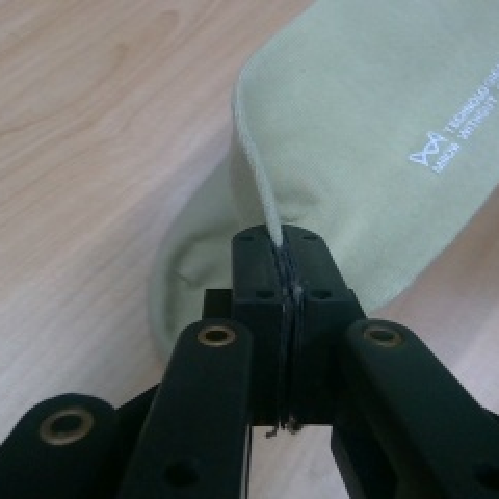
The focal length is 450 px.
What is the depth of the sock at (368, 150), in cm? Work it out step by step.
Real span ~ 6.7 cm
Edges: (253, 56), (462, 227)
Span in the image = sqrt((462 - 253)**2 + (227 - 56)**2) = 270 px
Distance from the camera = focal length * real span / span in the image = 450 * 6.7 / 270 = 11.2 cm
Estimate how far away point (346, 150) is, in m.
0.117
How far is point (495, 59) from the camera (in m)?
0.124
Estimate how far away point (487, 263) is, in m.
0.226
